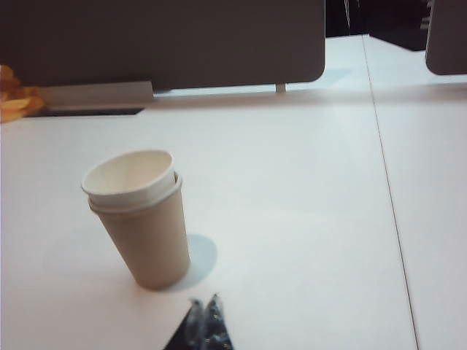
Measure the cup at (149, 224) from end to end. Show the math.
True size ≈ 12.3 cm
Opposite edges: (118, 156), (176, 280)
Size in pixels = √((176 − 118)² + (280 − 156)²) = 137 px
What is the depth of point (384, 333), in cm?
23.8
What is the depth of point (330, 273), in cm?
29.3
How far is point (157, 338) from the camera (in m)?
0.257
